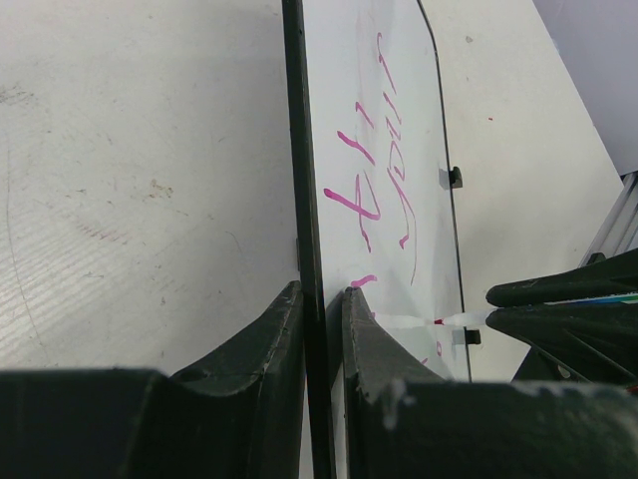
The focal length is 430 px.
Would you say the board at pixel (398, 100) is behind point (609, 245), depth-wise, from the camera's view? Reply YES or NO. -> NO
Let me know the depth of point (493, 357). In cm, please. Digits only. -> 43.4
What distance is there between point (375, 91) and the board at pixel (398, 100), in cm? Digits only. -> 4.6
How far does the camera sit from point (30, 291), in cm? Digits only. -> 25.1
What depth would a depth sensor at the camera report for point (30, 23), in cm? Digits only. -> 27.3
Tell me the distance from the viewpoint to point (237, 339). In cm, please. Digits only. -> 9.6
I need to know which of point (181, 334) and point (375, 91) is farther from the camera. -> point (181, 334)
